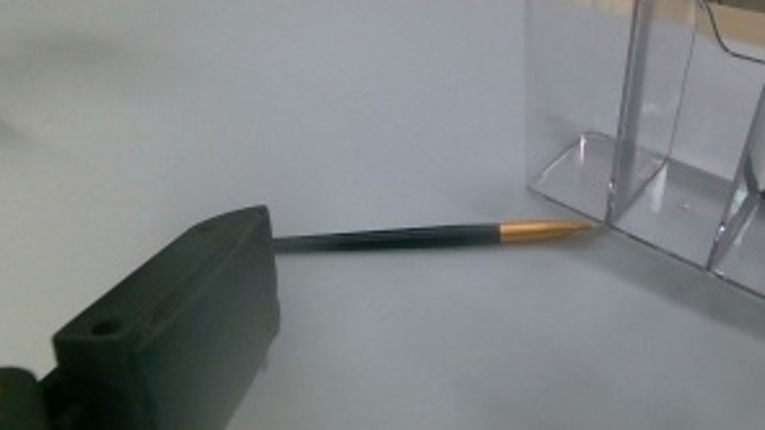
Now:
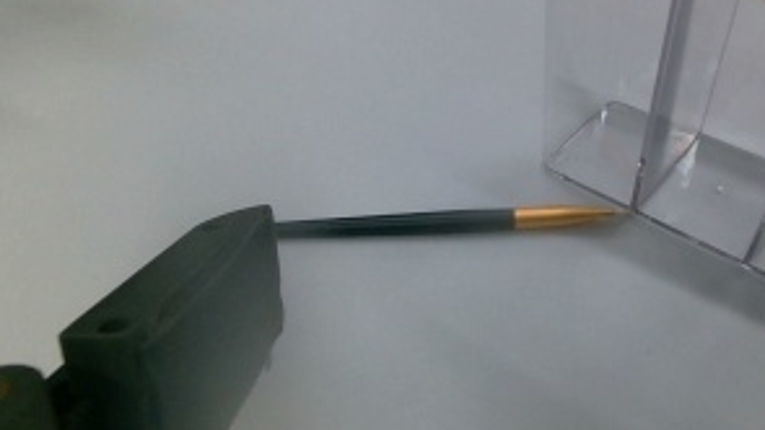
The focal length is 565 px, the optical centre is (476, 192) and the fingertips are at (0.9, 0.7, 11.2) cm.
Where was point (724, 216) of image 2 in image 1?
[689, 229]
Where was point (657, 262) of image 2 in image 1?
[630, 272]
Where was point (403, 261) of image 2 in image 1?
[395, 272]
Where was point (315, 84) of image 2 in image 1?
[315, 115]
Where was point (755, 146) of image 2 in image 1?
[715, 168]
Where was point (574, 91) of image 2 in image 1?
[553, 122]
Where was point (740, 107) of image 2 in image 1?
[697, 132]
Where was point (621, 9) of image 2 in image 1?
[591, 47]
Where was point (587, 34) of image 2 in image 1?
[563, 70]
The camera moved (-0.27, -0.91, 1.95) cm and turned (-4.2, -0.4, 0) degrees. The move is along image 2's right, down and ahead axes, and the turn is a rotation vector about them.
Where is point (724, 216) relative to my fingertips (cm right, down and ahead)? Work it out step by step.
In image 1: (689, 229)
Lens distortion: small
Without the rotation = (689, 229) rotated by (4.2, 0.4, 0) degrees = (693, 188)
Parallax in x = 693 − 724 = -31 px
Pixels from centre = 693 − 476 = 217 px
Depth = (focal length × move right − pixels from centre × move ahead) / parallax = (565 × (-0.27) − 217 × 1.95) / (-31) = (-152.55 − 423.15) / (-31) = -575.7 / (-31) = 18.6 cm
Right of the camera = (x − centre x) × depth / focal length = (724 − 476) × 18.6 / 565 = 8.2 cm
Down from the camera = (y − centre y) × depth / focal length = (216 − 192) × 18.6 / 565 = 0.8 cm
From the fingertips = (right, down, depth) − fingertips = (8.2, 0.8, 18.6) − (0.9, 0.7, 11.2) = (7.3, 0.1, 7.4) cm
Is that point where the fingertips would close? no
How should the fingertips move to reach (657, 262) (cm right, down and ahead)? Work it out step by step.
In image 1: (630, 272)
Lens distortion: small
Without the rotation = (630, 272) rotated by (4.2, 0.4, 0) degrees = (633, 230)
Parallax in y = 230 − 262 = -32 px
Pixels from centre = 230 − 192 = 38 px
Depth = (focal length × move down − pixels from centre × move ahead) / parallax = (565 × (-0.91) − 38 × 1.95) / (-32) = (-514.15 − 74.1) / (-32) = -588.25 / (-32) = 18.4 cm
Right of the camera = (x − centre x) × depth / focal length = (657 − 476) × 18.4 / 565 = 5.9 cm
Down from the camera = (y − centre y) × depth / focal length = (262 − 192) × 18.4 / 565 = 2.3 cm
From the fingertips = (right, down, depth) − fingertips = (5.9, 2.3, 18.4) − (0.9, 0.7, 11.2) = (5.0, 1.6, 7.2) cm
Is that point where the fingertips would close? no
